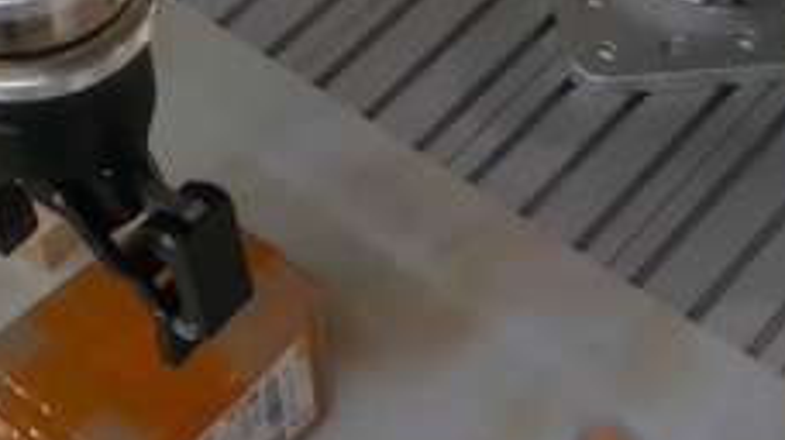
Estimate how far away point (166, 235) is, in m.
0.540
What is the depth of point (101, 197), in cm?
55.6
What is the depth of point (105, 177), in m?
0.545
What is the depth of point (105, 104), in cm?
51.7
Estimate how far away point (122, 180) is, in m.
0.546
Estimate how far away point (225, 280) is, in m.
0.586
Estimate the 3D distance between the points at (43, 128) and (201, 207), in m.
0.060
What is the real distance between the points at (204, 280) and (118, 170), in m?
0.049
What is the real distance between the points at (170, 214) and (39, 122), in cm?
5.5
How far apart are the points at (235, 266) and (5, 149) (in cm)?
9.4
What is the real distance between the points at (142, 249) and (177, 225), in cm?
4.5
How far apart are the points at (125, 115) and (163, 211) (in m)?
0.037
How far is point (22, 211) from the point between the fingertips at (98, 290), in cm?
4.5
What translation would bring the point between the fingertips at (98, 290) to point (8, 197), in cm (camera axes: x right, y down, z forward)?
-3.4, -3.6, -1.1
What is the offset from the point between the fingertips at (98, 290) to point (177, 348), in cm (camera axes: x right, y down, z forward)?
3.6, 2.5, -2.7
